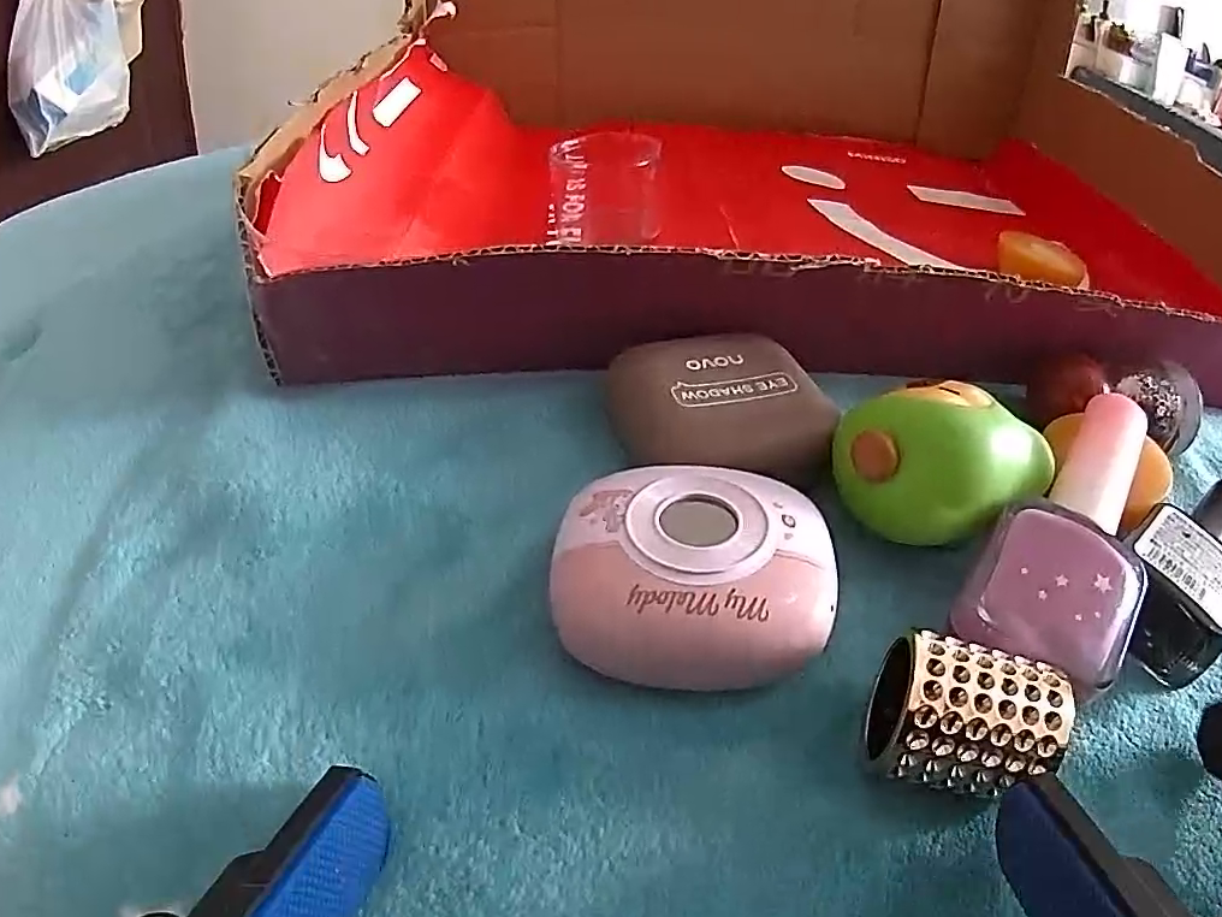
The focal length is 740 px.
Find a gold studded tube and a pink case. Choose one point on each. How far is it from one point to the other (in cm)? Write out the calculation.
Gold studded tube: at (965, 719), depth ≈ 10.8 cm
Pink case: at (650, 609), depth ≈ 11.9 cm
Offset in the image plane ≈ 5.2 cm
Depth offset = 11.9 - 10.8 = 1.1 cm
Total distance = √(offset in the image plane² + depth offset²) = √(5.2² + 1.1²) = 5.3 cm
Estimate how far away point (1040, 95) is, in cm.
34.1
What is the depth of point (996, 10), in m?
0.314
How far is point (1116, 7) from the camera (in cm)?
110.7
